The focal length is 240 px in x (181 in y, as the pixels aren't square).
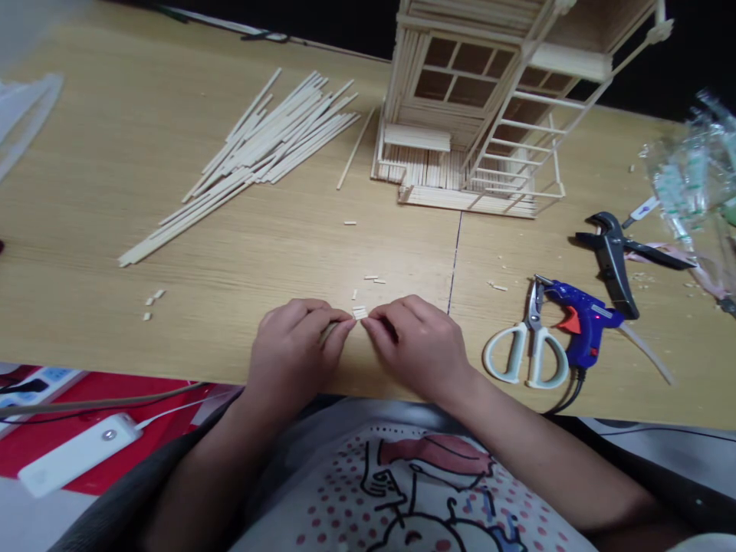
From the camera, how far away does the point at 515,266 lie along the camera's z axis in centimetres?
29.9

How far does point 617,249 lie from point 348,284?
1.185 ft

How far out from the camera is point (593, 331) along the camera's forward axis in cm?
25.4

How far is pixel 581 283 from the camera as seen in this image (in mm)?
297

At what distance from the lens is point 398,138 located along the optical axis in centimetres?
30.5

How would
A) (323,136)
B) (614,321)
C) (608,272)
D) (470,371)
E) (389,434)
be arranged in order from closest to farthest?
(470,371), (389,434), (614,321), (608,272), (323,136)

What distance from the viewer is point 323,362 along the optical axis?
21.9cm

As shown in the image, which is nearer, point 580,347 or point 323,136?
point 580,347

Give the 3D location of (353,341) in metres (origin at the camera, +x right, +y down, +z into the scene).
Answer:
(-0.014, 0.095, 0.268)

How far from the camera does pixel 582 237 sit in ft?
0.998

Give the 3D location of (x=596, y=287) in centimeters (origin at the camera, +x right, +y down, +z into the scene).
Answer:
(31.0, 2.0, 29.5)

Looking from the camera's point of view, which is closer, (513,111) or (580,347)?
(580,347)

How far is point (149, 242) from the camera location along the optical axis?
30.1cm

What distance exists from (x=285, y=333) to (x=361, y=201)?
0.758 feet

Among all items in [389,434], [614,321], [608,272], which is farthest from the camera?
[608,272]

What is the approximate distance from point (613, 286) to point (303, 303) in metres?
0.384

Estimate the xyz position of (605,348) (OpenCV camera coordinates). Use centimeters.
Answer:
(29.6, 12.1, 27.0)

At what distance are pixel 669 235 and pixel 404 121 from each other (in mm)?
449

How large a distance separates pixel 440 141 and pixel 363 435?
17.76 inches

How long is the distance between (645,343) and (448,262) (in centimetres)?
29.1

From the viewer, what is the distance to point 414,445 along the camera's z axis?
0.717 feet

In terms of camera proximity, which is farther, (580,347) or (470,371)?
(580,347)

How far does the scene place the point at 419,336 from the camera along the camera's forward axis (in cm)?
19.7
